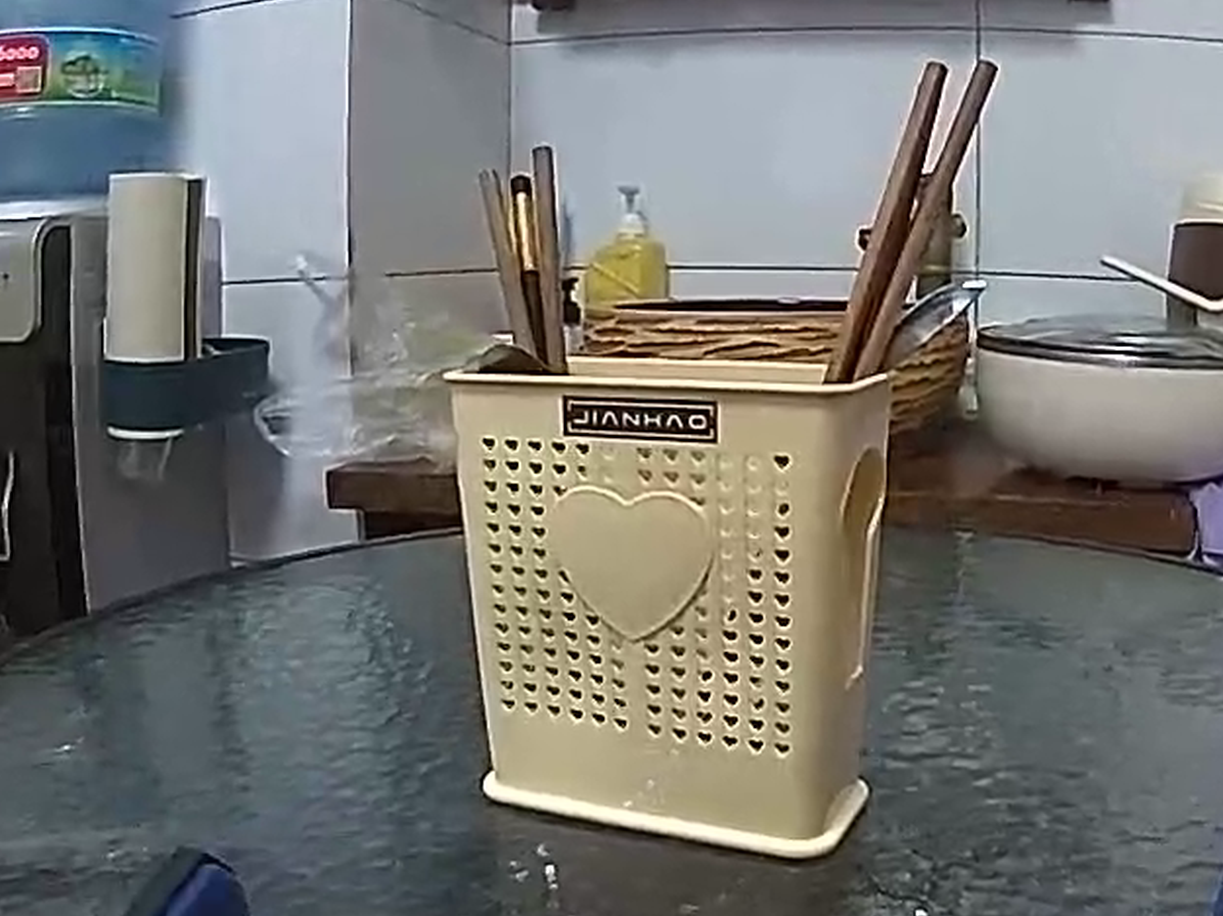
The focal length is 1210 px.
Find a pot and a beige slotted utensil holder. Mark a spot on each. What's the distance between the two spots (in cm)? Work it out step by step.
Pot: at (1126, 402), depth: about 96.4 cm
Beige slotted utensil holder: at (670, 525), depth: about 37.9 cm
Gap across the image: about 36.1 cm
Depth gap = 96.4 - 37.9 = 58.5 cm
Distance = sqrt(gap across the image^2 + depth gap^2) = sqrt(36.1^2 + 58.5^2) = 68.7 cm
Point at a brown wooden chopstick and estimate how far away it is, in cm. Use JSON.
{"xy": [899, 190], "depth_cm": 40.1}
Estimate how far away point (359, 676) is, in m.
0.56
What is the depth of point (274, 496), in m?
1.21
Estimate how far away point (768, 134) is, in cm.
142.8
